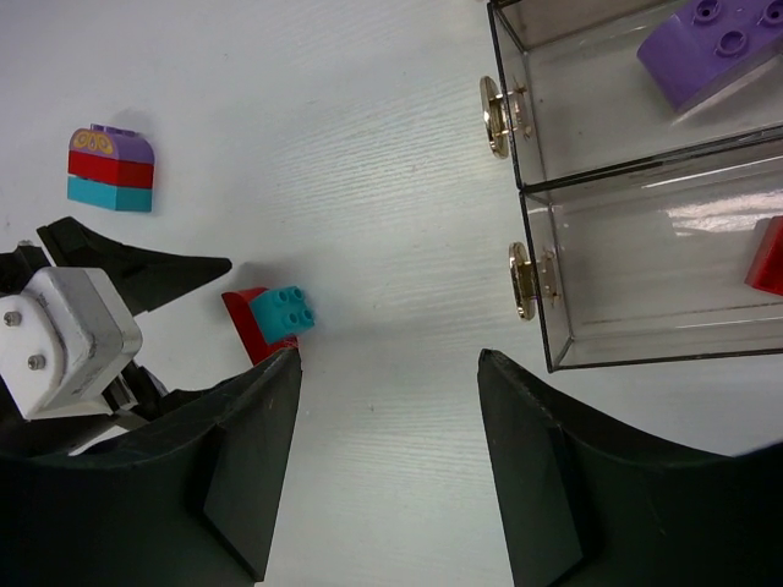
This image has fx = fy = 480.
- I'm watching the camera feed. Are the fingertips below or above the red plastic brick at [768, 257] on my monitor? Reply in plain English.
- In the photo, the fingertips are below the red plastic brick at [768, 257].
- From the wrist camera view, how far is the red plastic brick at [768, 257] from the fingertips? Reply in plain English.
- The Euclidean distance from the gripper fingertips to the red plastic brick at [768, 257] is 178 mm.
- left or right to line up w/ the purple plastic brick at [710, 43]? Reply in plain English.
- Relative to the end effector, the purple plastic brick at [710, 43] falls on the right.
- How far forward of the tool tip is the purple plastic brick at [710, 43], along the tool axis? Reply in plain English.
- Counting only the direction the gripper points, the purple plastic brick at [710, 43] is ahead of the jaw tips by 113 mm.
